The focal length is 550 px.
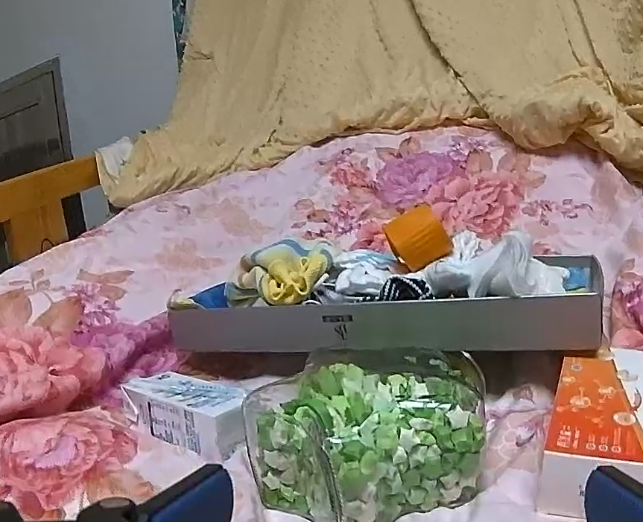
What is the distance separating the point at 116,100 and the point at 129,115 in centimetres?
7.2

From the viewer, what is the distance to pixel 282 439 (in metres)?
0.307

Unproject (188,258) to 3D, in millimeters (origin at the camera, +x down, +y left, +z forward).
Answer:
(-5, 163, 665)

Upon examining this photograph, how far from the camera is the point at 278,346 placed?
42.5 cm

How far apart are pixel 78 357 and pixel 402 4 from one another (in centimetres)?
92.8

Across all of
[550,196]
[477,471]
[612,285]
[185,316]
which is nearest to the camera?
[477,471]

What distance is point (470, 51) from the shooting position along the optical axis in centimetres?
93.7

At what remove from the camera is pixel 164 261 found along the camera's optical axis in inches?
25.03

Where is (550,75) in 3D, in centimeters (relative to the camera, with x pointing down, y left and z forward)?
(-33.4, -38.1, 86.4)

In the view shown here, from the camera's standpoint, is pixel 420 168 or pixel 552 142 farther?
pixel 420 168

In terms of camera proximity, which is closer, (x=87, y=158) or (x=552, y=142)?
(x=552, y=142)

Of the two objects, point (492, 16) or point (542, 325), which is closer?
point (542, 325)

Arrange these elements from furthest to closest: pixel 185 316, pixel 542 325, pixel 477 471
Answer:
1. pixel 185 316
2. pixel 542 325
3. pixel 477 471

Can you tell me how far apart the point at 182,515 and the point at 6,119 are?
211.6cm

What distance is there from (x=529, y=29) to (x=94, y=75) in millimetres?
1306

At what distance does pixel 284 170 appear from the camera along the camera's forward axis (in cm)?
90.9

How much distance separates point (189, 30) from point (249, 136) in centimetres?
48.5

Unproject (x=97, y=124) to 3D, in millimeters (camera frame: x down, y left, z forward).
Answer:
(-450, 726, 1646)

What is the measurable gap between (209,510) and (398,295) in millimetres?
298

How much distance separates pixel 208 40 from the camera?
1274mm

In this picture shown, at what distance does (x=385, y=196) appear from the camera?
81.6cm

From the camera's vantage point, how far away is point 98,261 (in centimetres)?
58.9

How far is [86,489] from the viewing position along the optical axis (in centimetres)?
30.8
